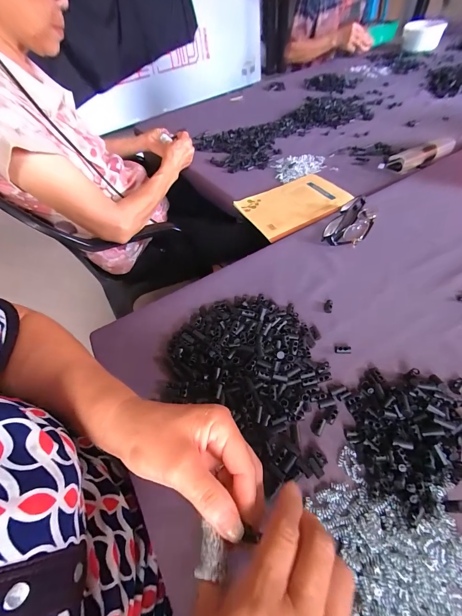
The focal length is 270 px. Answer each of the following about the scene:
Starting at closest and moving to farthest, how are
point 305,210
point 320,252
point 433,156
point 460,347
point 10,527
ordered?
point 10,527, point 460,347, point 320,252, point 305,210, point 433,156

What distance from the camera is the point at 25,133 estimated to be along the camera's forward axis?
17.03 inches

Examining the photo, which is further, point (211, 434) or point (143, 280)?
point (143, 280)

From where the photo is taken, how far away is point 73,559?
0.18m

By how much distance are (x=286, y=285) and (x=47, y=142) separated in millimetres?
484

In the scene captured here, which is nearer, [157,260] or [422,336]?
[422,336]

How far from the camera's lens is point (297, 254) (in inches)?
17.37

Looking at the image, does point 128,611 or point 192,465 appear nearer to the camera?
point 192,465

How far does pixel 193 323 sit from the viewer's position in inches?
14.41

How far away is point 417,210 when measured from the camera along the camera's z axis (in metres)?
0.51

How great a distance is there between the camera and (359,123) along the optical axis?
2.618 ft

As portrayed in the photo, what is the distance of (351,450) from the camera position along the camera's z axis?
0.27 m

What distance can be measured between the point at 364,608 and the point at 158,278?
71.3 cm

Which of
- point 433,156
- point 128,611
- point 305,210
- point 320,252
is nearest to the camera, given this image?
point 128,611

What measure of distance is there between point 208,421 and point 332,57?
1.74 m

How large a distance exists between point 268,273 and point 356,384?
20.0cm

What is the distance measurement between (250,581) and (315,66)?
5.849 ft

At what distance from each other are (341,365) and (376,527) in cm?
15.2

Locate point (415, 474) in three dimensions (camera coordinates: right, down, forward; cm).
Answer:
(16.9, 15.3, 24.2)

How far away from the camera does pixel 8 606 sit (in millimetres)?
141

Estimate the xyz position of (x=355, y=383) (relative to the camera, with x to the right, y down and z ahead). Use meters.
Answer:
(0.145, 0.088, 0.309)

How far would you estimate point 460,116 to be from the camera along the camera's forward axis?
0.78 m

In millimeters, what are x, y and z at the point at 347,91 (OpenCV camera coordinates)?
(444, -823, 1013)
